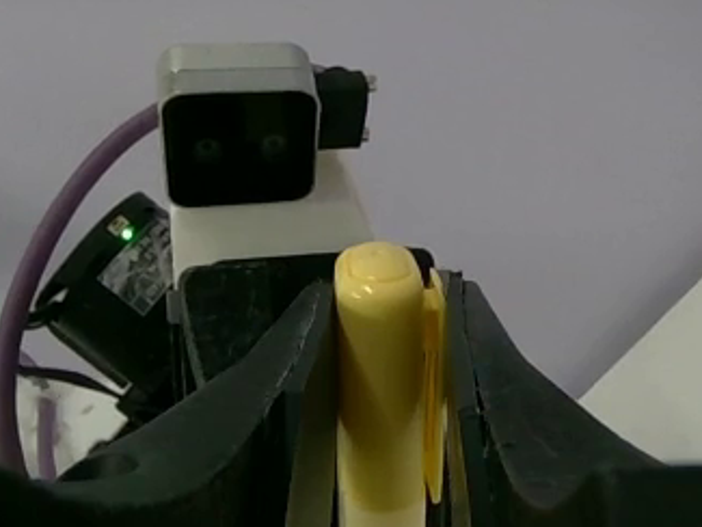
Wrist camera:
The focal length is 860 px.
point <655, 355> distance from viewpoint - 65.1 centimetres
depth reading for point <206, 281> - 22.0 centimetres
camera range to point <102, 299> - 29.7 centimetres
